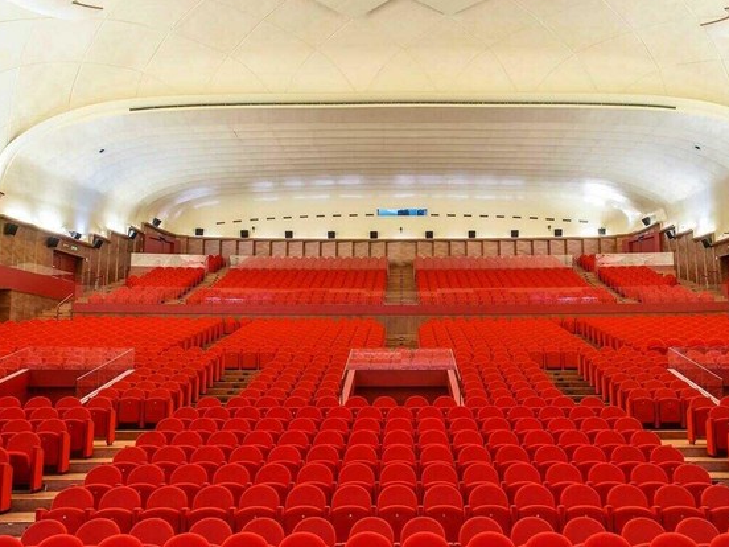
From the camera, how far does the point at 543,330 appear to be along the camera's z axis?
15172mm

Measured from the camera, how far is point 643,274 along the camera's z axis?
23.9 meters

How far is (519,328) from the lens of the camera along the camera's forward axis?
51.9 ft

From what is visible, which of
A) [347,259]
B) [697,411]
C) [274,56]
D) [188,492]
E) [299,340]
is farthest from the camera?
[347,259]

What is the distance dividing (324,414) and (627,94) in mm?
13851

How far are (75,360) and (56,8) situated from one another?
550cm

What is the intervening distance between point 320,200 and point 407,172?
5.49 m

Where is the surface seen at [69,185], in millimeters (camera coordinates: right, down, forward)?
(-9186, -2734, 22506)

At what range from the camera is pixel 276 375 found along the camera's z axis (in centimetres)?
1111

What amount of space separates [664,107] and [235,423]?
595 inches

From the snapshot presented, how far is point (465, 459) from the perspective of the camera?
6.46 metres

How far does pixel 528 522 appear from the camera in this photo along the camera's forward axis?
4.78 metres

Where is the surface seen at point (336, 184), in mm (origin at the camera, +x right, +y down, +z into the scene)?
(-1092, -3493, 27763)

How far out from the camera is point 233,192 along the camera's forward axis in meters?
29.1

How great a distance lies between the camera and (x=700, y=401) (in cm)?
862

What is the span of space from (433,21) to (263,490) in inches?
517

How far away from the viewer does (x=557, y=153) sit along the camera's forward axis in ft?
76.0

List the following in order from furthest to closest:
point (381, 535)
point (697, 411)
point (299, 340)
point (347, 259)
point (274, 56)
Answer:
1. point (347, 259)
2. point (274, 56)
3. point (299, 340)
4. point (697, 411)
5. point (381, 535)

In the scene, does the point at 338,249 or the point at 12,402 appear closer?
the point at 12,402

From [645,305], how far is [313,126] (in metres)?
10.7

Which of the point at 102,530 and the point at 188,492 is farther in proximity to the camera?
the point at 188,492

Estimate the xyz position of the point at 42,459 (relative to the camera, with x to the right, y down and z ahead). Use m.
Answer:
(-3.20, 1.85, 7.17)
